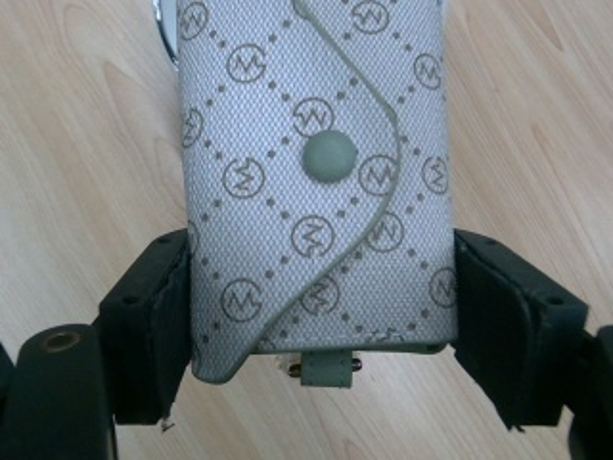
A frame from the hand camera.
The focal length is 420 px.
1. What's the camera depth reading for the small grey monogrammed pouch at <317, 173>? Answer in cm. A rough figure will do. Format: JSON
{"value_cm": 8}
2. Can you estimate how far pixel <456, 223> is from the small grey monogrammed pouch at <317, 173>? Answer in cm. A rough figure will do. Format: JSON
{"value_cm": 22}
3. How far from pixel <341, 317> is pixel <221, 129>? Answer in cm. A rough figure will do. Format: JSON
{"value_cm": 4}
